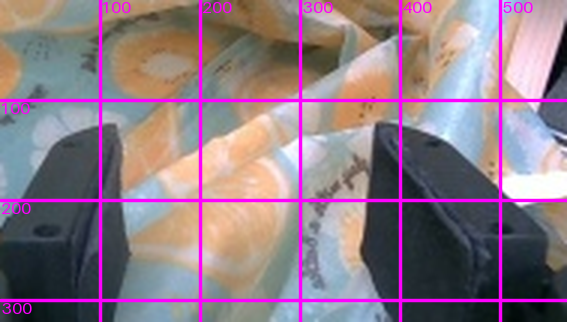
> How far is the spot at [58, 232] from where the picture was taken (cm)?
7.5
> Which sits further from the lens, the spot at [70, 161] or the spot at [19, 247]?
spot at [70, 161]
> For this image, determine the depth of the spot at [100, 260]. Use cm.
8.4
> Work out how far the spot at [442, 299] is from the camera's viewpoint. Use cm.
8.4
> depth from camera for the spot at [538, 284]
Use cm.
7.9
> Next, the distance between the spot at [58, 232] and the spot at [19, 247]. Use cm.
0.5
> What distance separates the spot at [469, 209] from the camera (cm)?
8.4
